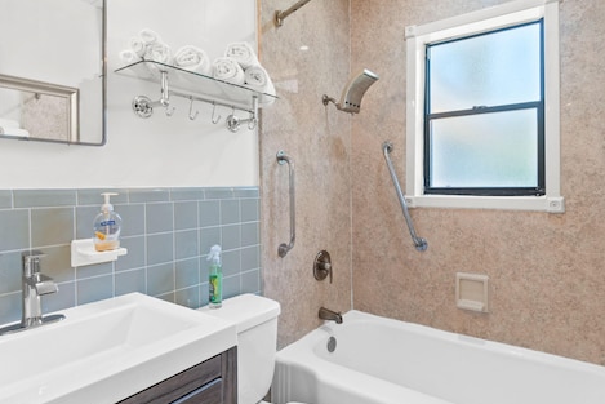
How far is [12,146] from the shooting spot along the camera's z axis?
1040 millimetres

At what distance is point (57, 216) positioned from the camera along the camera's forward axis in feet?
3.67

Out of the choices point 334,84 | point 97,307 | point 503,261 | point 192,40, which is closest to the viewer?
point 97,307

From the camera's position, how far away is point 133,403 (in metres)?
0.84

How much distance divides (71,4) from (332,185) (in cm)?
157

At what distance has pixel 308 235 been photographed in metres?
2.11

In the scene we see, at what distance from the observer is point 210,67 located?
1.36 meters

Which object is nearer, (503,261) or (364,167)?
(503,261)

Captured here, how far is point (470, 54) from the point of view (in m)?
2.09

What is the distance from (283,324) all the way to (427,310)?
2.90 feet

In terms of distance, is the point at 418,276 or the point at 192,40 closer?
the point at 192,40

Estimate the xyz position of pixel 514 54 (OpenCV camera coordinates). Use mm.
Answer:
(1191, -827, 1952)

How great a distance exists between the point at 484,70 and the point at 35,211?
222 cm

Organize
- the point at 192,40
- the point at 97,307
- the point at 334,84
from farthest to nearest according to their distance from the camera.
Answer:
the point at 334,84, the point at 192,40, the point at 97,307

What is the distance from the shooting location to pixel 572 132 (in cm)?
171

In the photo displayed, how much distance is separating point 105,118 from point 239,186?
2.04 feet

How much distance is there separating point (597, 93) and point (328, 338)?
5.97ft

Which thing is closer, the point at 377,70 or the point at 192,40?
the point at 192,40

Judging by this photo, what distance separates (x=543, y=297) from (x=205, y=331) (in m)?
1.71

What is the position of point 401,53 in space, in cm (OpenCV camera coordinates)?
(62, -93, 220)

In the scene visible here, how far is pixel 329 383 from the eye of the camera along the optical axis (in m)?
1.58

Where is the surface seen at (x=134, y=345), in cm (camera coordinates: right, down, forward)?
(-50, 42, 115)

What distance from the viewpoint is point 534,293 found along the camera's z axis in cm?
187
